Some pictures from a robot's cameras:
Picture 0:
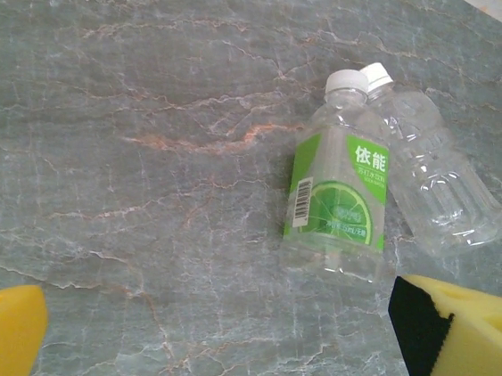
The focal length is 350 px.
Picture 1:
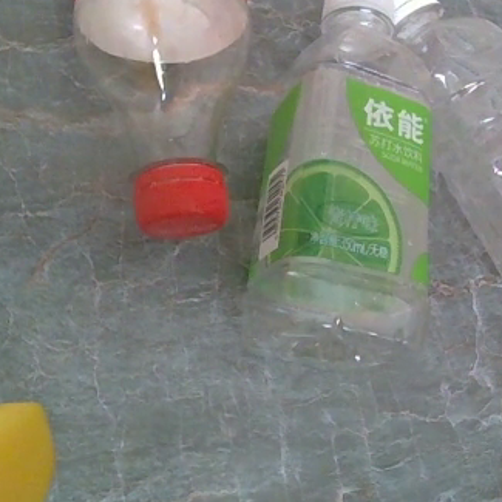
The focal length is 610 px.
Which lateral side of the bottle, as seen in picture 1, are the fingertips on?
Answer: right
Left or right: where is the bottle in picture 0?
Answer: right
